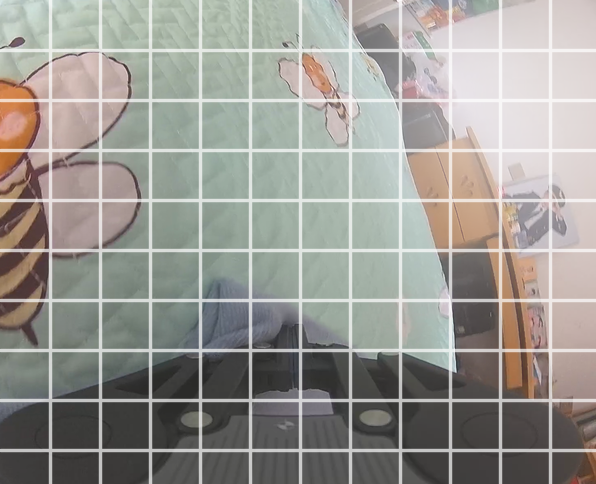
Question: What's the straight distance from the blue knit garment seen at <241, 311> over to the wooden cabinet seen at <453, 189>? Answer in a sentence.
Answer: The distance is about 45.9 inches.

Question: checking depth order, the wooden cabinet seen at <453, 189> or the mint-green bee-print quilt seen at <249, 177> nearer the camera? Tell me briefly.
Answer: the mint-green bee-print quilt

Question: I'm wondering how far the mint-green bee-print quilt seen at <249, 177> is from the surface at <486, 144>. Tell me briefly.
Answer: Roughly 69.5 inches in a straight line.

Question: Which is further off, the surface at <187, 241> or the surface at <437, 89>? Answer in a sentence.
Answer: The more distant is the surface at <437, 89>.

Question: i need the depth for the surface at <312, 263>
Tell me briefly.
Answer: Around 7.5 inches.

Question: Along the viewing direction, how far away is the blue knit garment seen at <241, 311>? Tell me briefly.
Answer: Around 4.8 inches.

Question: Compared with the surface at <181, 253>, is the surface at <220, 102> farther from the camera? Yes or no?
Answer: Yes.

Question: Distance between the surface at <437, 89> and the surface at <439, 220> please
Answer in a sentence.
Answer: They're about 39.5 inches apart.

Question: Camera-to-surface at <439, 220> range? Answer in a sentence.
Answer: I'd say 42.8 inches.

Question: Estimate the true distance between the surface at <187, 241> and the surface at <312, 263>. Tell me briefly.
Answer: Around 3.6 inches, point to point.

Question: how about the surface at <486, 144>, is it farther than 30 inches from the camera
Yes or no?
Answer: Yes.

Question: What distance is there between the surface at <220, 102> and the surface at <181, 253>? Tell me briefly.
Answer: ~3.8 inches

